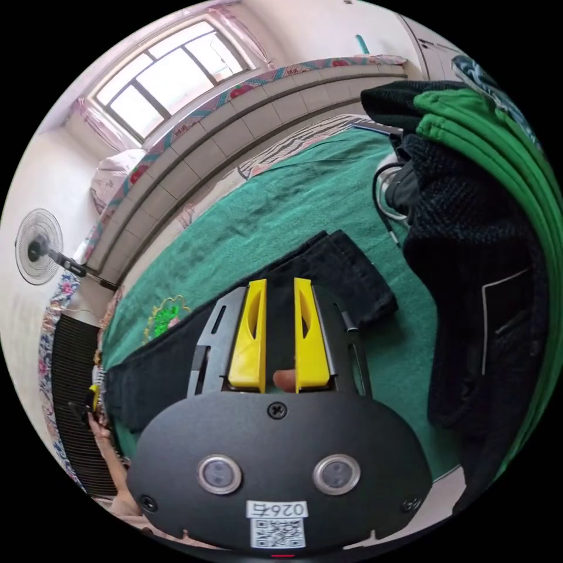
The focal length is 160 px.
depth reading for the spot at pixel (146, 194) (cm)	85
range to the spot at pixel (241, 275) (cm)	31
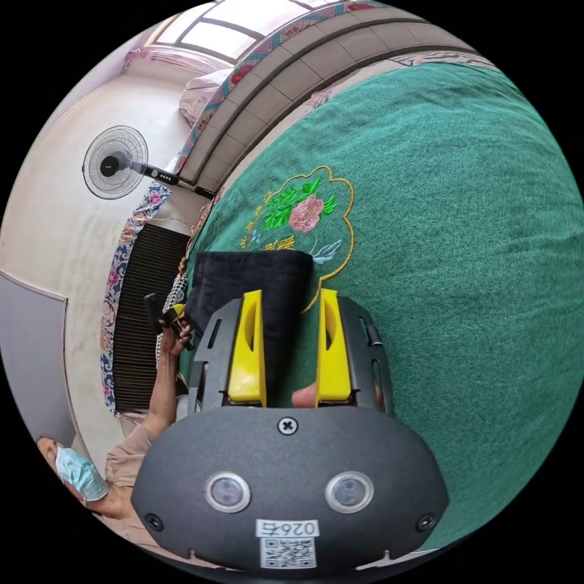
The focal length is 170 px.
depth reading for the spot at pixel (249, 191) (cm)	40
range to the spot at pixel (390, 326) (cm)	12
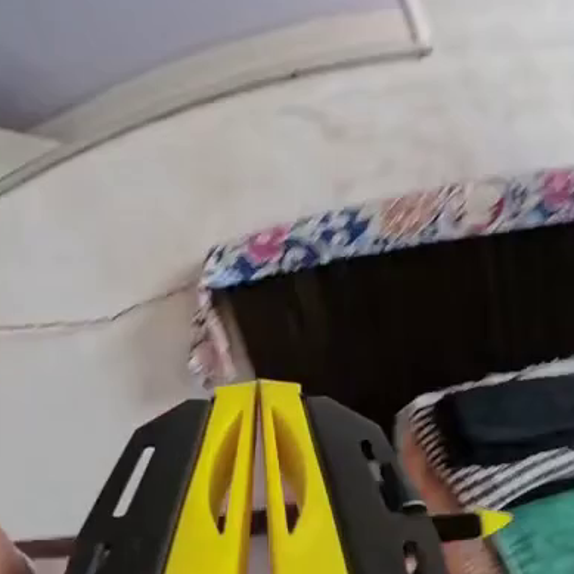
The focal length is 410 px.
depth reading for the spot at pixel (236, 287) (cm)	106
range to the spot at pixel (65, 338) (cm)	121
